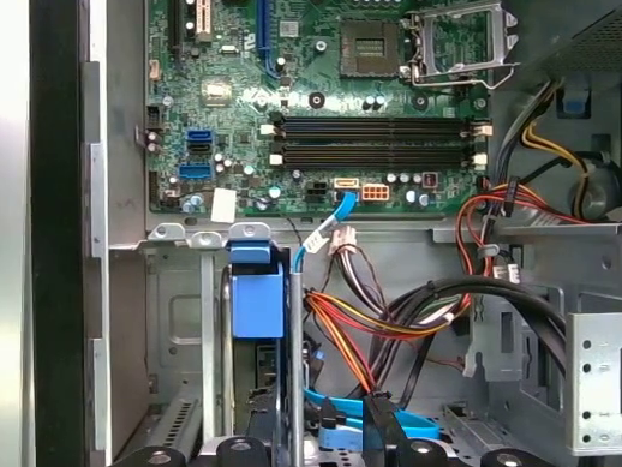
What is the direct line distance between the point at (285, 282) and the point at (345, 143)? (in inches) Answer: 6.6 in
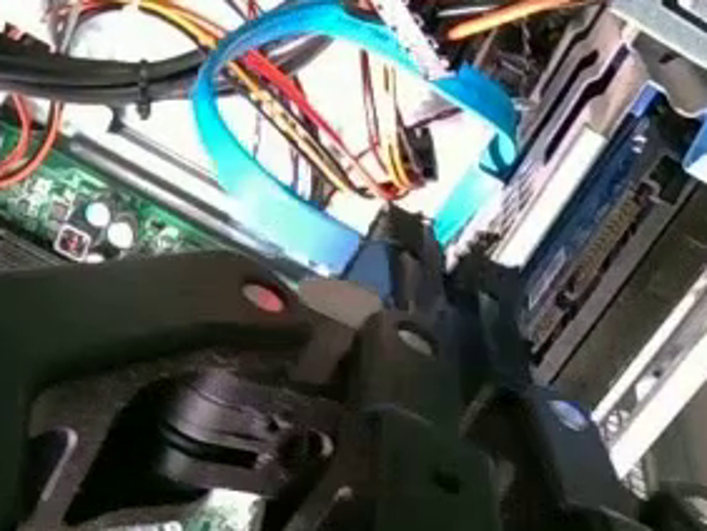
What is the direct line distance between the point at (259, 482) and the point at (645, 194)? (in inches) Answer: 3.7 in
